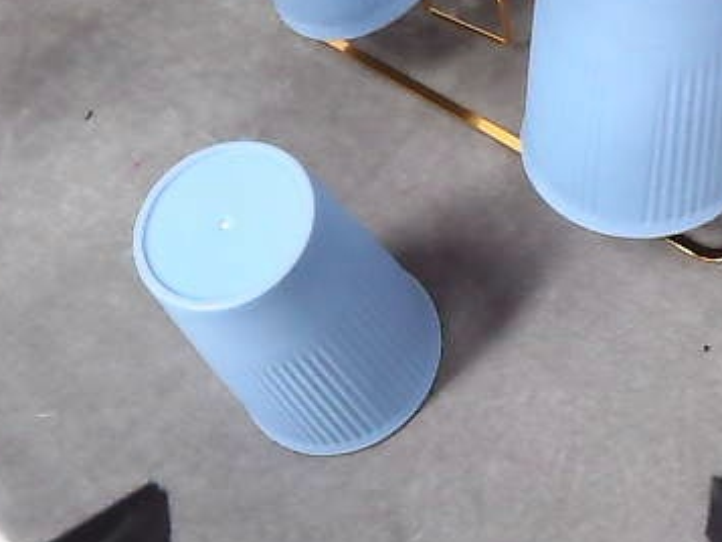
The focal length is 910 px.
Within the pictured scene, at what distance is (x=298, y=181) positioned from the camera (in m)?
0.26

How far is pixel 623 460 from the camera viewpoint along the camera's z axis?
1.013ft

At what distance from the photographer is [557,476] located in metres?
0.31

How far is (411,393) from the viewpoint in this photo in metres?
0.33

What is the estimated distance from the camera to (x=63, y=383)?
1.275 ft

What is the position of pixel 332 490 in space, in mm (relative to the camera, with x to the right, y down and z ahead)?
(-10, 81, 335)

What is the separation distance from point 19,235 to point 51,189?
26 mm

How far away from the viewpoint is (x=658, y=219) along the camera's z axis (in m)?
0.28

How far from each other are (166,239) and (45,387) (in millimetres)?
153

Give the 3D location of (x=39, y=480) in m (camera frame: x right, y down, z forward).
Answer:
(-0.126, 0.083, 0.372)

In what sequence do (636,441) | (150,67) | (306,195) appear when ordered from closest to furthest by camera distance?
(306,195) → (636,441) → (150,67)

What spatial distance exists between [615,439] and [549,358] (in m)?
0.04

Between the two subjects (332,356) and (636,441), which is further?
(636,441)

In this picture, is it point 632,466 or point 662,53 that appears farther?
point 632,466

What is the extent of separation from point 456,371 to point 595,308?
58 mm

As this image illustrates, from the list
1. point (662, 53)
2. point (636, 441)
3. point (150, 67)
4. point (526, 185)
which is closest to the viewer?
point (662, 53)

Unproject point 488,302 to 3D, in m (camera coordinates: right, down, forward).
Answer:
(0.049, 0.012, 0.349)

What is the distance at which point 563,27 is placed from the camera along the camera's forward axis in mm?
241

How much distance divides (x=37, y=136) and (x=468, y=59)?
20.9 cm

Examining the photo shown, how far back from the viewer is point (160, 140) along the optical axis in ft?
1.41

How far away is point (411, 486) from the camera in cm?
32.7

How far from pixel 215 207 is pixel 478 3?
0.662 feet

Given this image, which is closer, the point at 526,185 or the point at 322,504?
the point at 322,504
